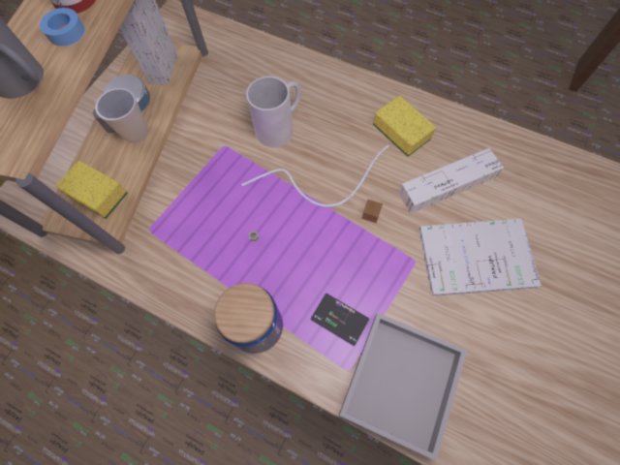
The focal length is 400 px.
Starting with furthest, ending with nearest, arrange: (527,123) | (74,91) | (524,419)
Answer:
(527,123)
(524,419)
(74,91)

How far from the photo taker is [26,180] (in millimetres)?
492

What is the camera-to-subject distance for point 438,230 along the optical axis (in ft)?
2.34

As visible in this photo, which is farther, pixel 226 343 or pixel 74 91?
pixel 226 343

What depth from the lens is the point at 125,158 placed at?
2.564 ft

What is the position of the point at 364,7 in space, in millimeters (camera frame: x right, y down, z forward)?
(263, -1081, 1918)

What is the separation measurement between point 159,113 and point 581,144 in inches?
63.26

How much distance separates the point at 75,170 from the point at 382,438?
693mm

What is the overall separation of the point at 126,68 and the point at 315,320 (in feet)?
2.22

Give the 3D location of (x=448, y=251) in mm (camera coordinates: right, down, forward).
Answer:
(241, 33, 697)

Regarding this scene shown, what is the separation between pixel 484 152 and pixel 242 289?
1.671 ft

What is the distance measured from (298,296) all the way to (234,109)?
1.384 feet

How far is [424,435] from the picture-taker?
23.62 inches

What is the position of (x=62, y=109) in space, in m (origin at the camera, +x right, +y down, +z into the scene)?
(-0.329, -0.163, 0.531)

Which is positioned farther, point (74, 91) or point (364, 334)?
point (364, 334)

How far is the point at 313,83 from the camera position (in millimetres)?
861

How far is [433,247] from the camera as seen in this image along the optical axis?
2.296ft

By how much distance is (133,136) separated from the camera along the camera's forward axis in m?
0.77

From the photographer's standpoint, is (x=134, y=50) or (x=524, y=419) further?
(x=134, y=50)

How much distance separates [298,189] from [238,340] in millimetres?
327

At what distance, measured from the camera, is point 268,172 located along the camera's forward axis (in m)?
0.78

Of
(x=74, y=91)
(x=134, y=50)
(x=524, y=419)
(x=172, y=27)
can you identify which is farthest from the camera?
(x=172, y=27)

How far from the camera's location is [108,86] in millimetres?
805
